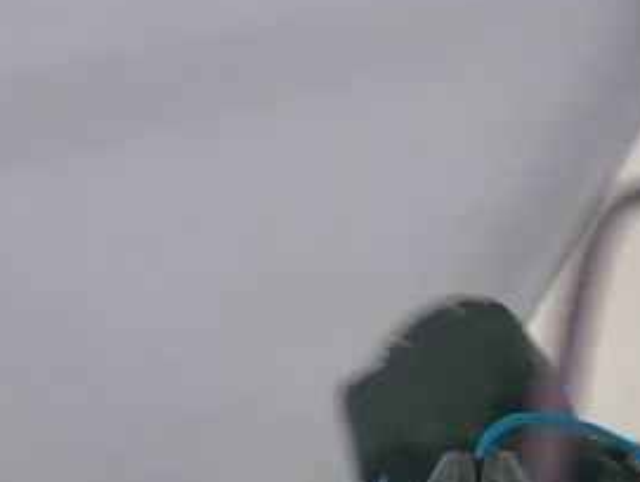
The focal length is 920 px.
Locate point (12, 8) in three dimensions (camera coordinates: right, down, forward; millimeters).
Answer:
(-194, -147, 661)

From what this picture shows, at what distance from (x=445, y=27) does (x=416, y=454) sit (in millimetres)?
596

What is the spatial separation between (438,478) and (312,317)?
678 millimetres

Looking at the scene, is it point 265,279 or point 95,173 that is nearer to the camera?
point 95,173

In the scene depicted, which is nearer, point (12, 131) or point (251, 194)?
point (12, 131)

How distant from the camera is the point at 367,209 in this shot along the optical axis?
2.646 ft

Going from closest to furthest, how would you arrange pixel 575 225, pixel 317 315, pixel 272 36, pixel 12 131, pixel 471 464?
pixel 471 464 < pixel 12 131 < pixel 272 36 < pixel 317 315 < pixel 575 225

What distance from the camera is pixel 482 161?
33.54 inches

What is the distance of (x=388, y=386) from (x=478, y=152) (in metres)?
0.589

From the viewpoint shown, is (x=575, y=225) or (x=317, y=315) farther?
(x=575, y=225)

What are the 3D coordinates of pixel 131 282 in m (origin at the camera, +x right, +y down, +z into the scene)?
(-0.139, 0.033, 0.727)

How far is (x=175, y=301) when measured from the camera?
29.29 inches

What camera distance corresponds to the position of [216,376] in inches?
30.33

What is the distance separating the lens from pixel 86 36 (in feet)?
2.246

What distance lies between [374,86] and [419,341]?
0.522 metres

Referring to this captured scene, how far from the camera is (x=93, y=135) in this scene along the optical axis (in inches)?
27.46

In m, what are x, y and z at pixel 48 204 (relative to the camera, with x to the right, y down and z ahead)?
(-0.185, -0.023, 0.691)

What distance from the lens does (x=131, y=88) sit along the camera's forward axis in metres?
0.704

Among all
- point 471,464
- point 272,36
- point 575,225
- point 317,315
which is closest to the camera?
point 471,464

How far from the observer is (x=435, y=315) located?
0.977ft

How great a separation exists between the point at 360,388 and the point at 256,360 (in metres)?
0.499

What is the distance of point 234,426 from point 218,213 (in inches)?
7.07

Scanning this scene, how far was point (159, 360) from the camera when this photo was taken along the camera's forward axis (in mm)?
746
